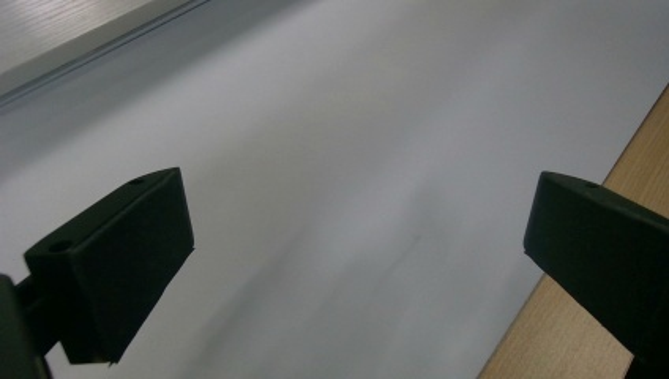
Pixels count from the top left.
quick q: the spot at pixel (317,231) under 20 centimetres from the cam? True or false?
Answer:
True
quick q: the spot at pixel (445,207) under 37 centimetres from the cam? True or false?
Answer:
True
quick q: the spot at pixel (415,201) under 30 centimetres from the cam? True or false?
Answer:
True
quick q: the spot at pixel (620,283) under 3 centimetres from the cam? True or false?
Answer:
False
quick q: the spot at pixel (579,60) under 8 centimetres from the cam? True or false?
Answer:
False
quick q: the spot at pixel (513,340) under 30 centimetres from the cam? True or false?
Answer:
True
